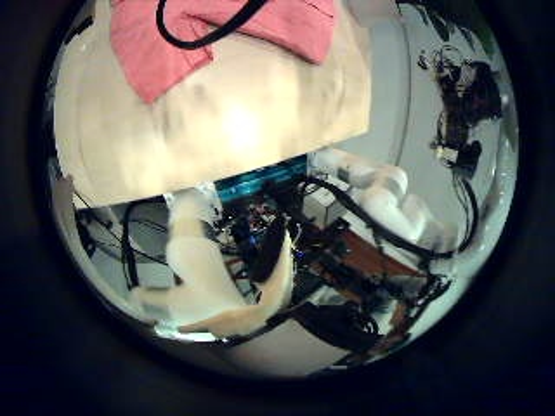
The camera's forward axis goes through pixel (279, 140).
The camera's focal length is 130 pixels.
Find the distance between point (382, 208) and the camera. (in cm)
around 20.8 cm
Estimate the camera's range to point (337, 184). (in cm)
around 120.5 cm
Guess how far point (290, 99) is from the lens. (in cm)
around 32.2 cm
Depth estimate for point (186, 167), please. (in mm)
around 230 mm
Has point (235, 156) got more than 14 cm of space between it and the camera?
yes
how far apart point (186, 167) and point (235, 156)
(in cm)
around 10.7 cm
